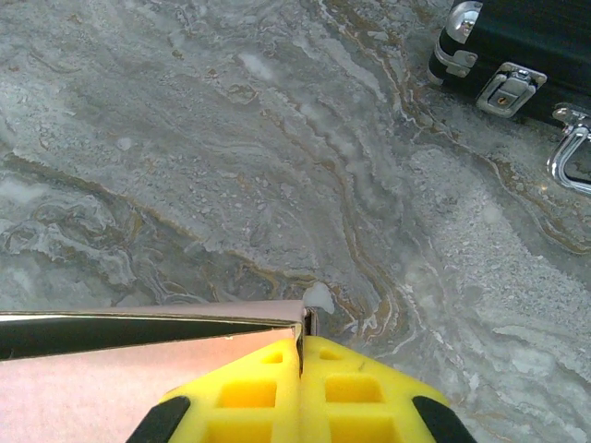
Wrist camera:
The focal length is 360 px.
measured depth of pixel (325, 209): 24 cm
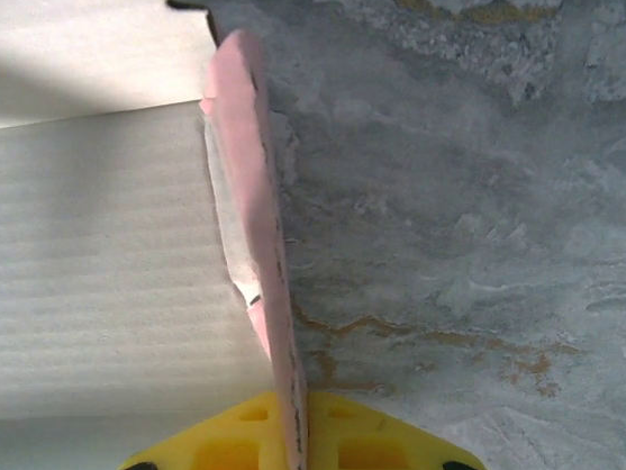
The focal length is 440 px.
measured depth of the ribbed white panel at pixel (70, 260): 10 cm
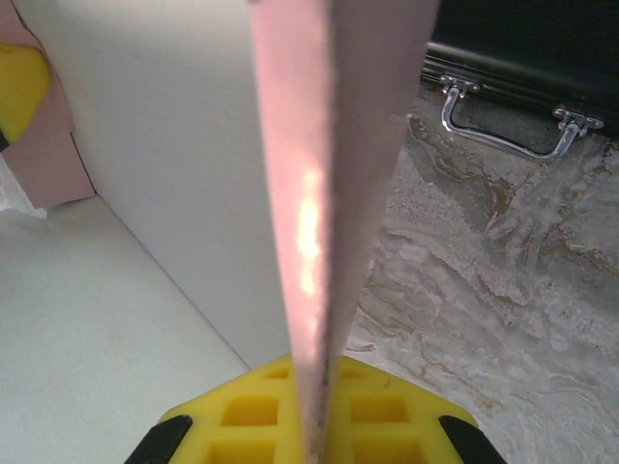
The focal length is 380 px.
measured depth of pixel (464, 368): 29 cm
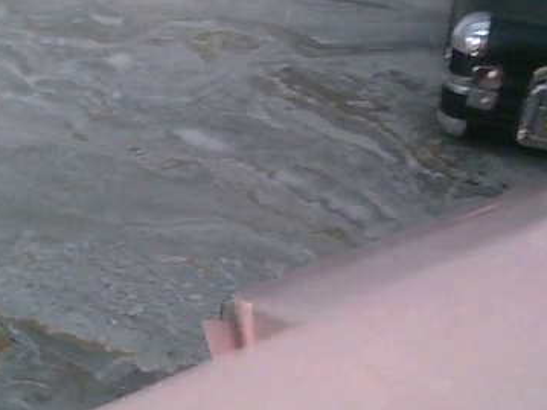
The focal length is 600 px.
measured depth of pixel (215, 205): 28 cm
